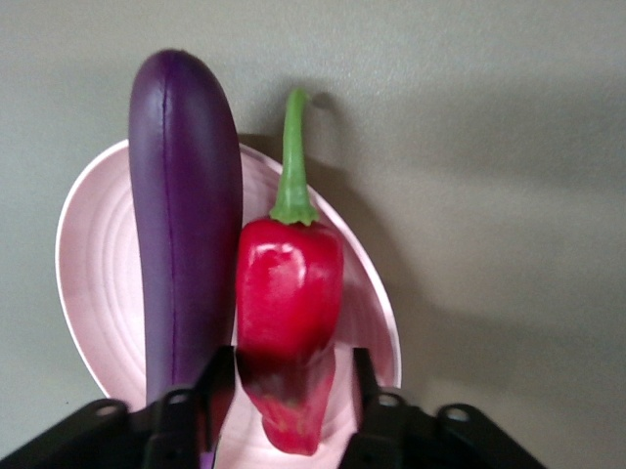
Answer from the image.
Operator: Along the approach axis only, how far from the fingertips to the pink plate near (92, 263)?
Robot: 0.056 metres
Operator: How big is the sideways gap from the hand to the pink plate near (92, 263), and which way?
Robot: left by 0.119 metres
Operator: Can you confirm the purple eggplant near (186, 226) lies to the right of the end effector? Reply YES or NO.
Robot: NO
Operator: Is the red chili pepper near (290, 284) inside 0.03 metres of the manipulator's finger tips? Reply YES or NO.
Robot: NO
